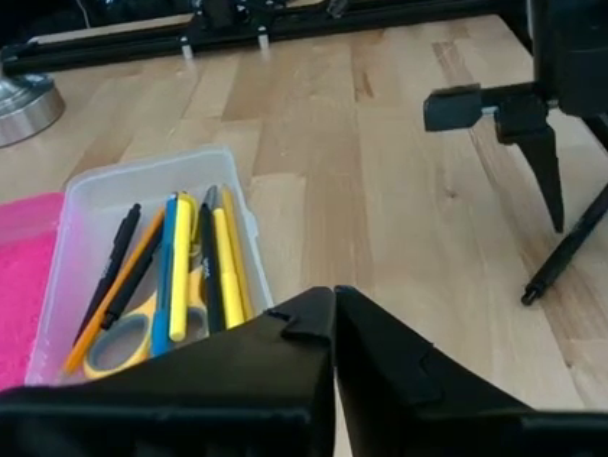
Query: Depth order question: does the point at x=266, y=31 come after the black pen at x=116, y=256 going away from the camera?
Result: yes
Query: Tell me how far it is between the black pen at x=116, y=256 and the point at x=266, y=31. I need it in cm. Roughly is fine.
Result: 41
Query: Compared to the point at x=483, y=100, how much farther from the lens is the point at x=90, y=182, in cm? Roughly is fine.
Result: 8
Query: Using depth, how far is the point at x=122, y=250 from the point at x=120, y=74, in cm? Roughly is fine.
Result: 38
